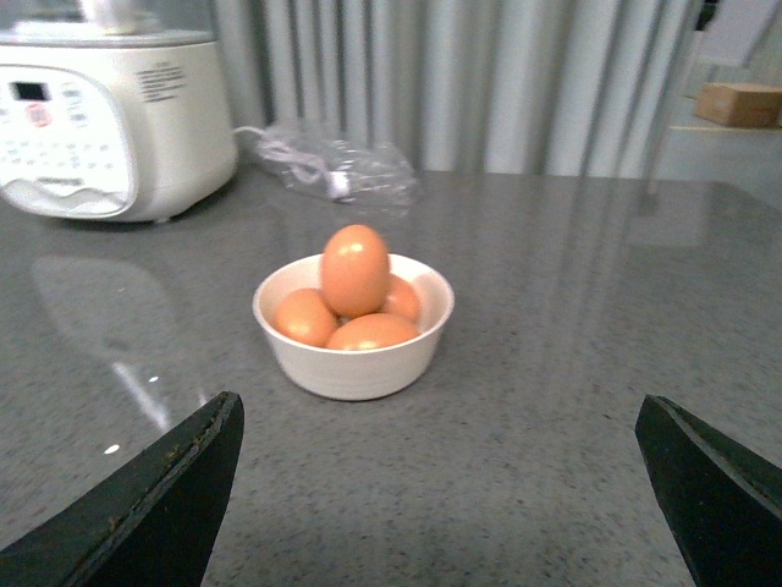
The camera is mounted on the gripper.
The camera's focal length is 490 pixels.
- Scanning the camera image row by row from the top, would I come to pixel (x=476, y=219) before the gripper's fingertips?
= yes
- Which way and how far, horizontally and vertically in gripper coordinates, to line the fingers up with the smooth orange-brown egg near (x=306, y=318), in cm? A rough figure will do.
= left: 6, down: 8
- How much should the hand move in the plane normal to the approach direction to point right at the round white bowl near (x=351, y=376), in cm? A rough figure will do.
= left: 3, down: 10
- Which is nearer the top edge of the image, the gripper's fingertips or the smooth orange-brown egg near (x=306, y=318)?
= the smooth orange-brown egg near (x=306, y=318)
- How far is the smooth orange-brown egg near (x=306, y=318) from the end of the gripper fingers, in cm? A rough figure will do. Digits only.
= 19
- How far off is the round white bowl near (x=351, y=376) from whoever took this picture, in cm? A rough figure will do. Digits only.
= 26
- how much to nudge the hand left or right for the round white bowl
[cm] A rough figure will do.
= left: 3
